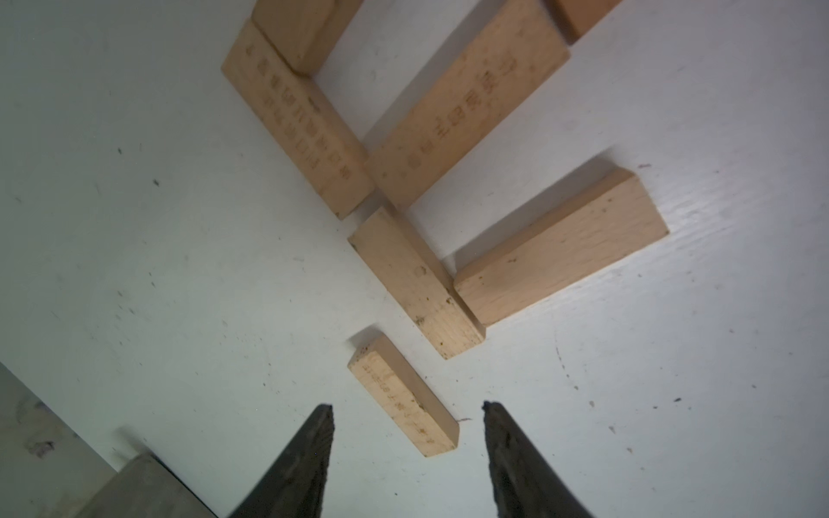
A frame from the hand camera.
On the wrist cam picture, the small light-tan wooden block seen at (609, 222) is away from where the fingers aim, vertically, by two inches up.
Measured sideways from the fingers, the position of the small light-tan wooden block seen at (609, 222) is three inches right.
